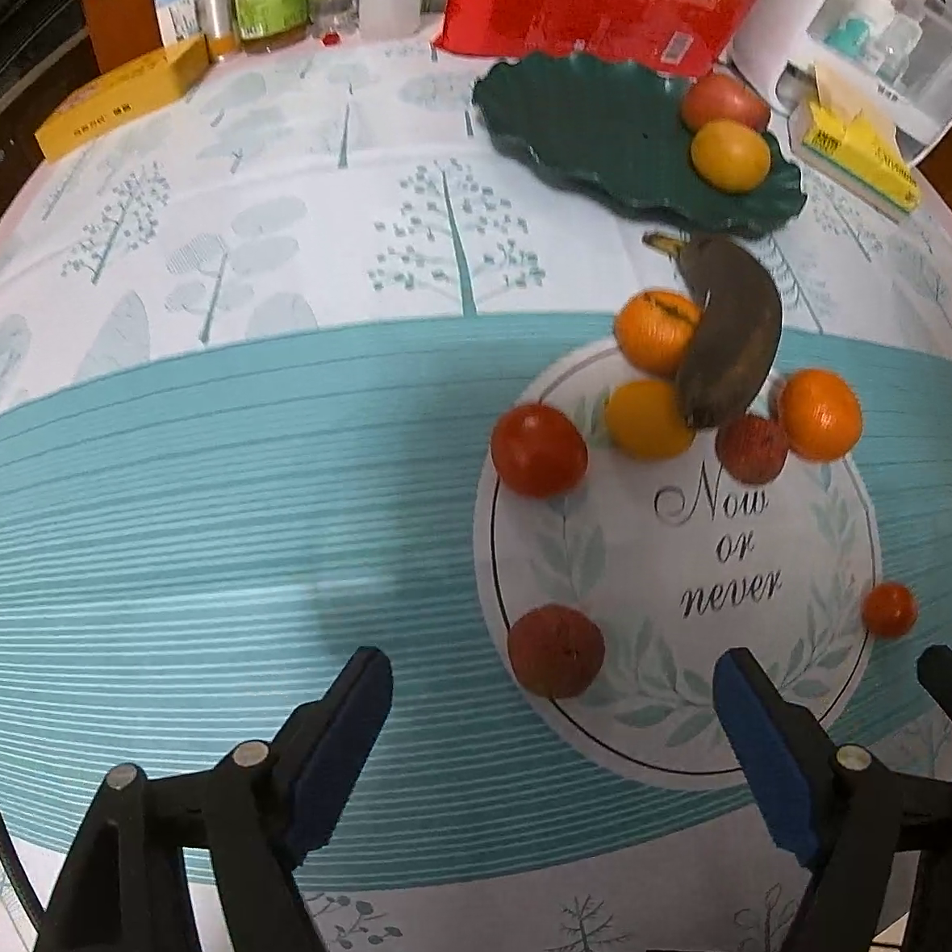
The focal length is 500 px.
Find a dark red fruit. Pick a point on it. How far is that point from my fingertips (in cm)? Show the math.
Where the fingertips would meet: at (545, 654), depth ≈ 13.1 cm
Dark red fruit: at (556, 650), depth ≈ 15.3 cm
Ahead = object depth - fingertip depth = 15.3 - 13.1 = 2.2 cm
Right of the fingertips ≈ 0.3 cm
Down from the fingertips ≈ 0.5 cm
Total distance = √(ahead² + right² + down²) = √(2.2² + 0.3² + 0.5²) = 2.3 cm
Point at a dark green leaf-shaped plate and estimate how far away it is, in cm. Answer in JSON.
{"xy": [590, 132], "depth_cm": 26.0}
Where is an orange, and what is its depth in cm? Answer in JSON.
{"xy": [729, 156], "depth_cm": 23.6}
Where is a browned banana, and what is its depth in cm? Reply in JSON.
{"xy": [736, 330], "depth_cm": 16.1}
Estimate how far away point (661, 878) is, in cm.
15.9
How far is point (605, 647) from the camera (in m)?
0.166
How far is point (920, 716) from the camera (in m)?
0.201
